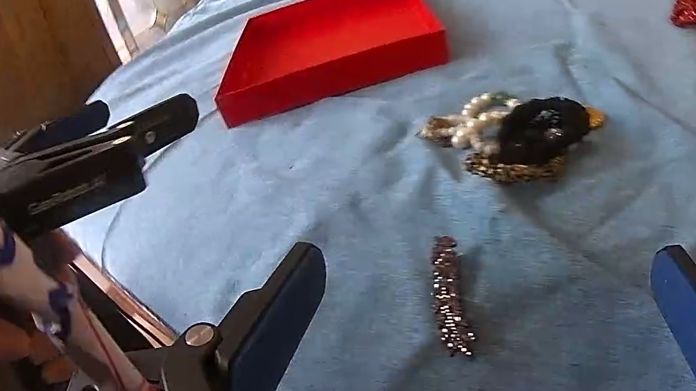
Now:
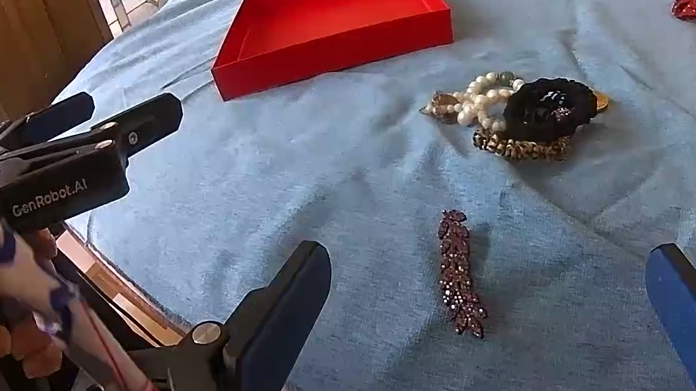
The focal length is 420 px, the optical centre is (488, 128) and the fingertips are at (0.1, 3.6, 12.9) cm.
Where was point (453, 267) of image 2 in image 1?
[445, 291]
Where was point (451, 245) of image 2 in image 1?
[442, 271]
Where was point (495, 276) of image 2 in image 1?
[485, 299]
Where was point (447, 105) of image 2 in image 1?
[442, 129]
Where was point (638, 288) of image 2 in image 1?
[626, 309]
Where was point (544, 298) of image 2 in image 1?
[532, 321]
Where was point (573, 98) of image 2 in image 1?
[565, 117]
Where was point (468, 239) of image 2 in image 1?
[459, 265]
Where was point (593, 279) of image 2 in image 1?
[580, 302]
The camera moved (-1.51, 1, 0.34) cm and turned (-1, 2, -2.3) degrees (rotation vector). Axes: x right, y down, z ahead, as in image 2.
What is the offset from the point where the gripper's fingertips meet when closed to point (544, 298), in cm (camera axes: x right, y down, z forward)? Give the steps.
Match in image 1: (532, 321)
Lens distortion: significant, but it mostly cancels in the depth
Corrected for the turn = (532, 321) rotated by (1, -2, 2.3) degrees = (509, 313)
Parallax in x = 509 - 544 = -35 px
Pixels from centre = 509 - 488 = 21 px
Depth = (focal length * move right - pixels from centre * move ahead) / parallax = (420 * (-1.51) - 21 * 0.34) / (-35) = (-634.2 - 7.14) / (-35) = -641.34 / (-35) = 18.3 cm
Right of the camera ≈ 2.6 cm
Down from the camera ≈ 7.9 cm
Offset = (right, down, depth) - fingertips = (2.6, 7.9, 18.3) - (0.1, 3.6, 12.9) = (2.5, 4.3, 5.4) cm
Between the fingers? no
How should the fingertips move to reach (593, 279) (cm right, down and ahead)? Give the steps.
Match in image 1: (580, 302)
Lens distortion: significant, but it mostly cancels in the depth
Corrected for the turn = (580, 302) rotated by (1, -2, 2.3) degrees = (557, 296)
Parallax in x = 557 - 593 = -36 px
Pixels from centre = 557 - 488 = 69 px
Depth = (focal length * move right - pixels from centre * move ahead) / parallax = (420 * (-1.51) - 69 * 0.34) / (-36) = (-634.2 - 23.46) / (-36) = -657.66 / (-36) = 18.3 cm
Right of the camera ≈ 5.0 cm
Down from the camera ≈ 7.1 cm
Offset = (right, down, depth) - fingertips = (5.0, 7.1, 18.3) - (0.1, 3.6, 12.9) = (4.9, 3.5, 5.4) cm
Between the fingers? no
